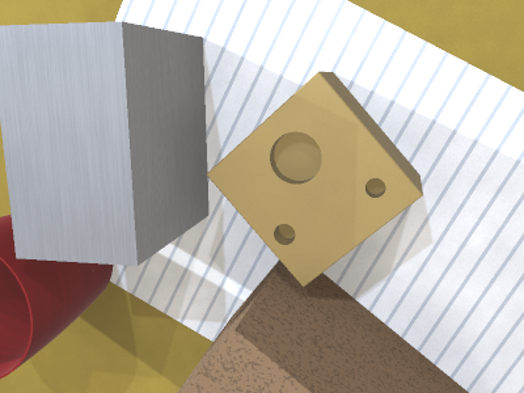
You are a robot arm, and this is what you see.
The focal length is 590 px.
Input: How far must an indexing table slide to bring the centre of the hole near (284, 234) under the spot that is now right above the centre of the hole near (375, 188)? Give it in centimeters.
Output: 4.7
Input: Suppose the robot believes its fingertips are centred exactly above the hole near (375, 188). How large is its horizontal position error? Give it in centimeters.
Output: 0.8
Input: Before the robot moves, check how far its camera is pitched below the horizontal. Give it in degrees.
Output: 73
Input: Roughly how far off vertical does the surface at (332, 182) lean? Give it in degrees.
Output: 90
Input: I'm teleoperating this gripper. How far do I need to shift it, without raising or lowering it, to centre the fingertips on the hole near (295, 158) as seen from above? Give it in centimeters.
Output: 3.0
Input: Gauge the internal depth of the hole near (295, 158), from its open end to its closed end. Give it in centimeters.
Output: 0.9
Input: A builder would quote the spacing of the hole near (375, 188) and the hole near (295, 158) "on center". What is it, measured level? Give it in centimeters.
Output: 3.8
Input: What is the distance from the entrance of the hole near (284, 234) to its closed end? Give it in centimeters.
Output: 1.2
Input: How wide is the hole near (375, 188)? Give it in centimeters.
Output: 0.9
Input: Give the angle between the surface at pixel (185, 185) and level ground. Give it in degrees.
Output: 90
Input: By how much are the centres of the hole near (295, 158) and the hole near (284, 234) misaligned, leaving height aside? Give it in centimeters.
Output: 3.6
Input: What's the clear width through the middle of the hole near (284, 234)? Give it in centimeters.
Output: 1.0
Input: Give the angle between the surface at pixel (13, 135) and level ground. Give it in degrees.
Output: 0
